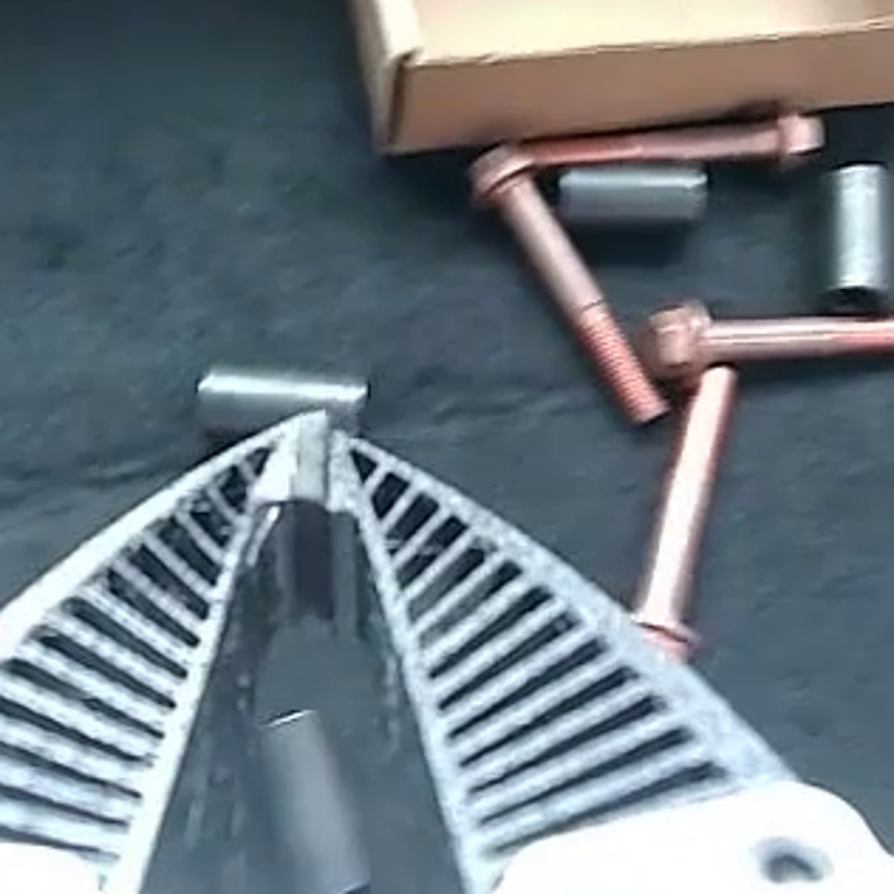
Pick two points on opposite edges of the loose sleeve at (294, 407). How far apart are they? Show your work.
Actual size ≈ 3.4 cm
Opposite edges: (195, 400), (359, 413)
Size in pixels = √((359 − 195)² + (413 − 400)²) = 165 px
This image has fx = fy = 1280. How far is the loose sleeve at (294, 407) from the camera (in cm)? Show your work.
Depth = focal length × actual size ÷ size in pixels = 1280 × 3.4 ÷ 165 = 26.4 cm
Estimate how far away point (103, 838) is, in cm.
8.1
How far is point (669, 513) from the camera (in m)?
0.270
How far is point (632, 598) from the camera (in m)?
0.268
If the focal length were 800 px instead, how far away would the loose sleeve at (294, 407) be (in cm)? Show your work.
Depth = focal length × actual size ÷ size in pixels = 800 × 3.4 ÷ 165 = 16.5 cm
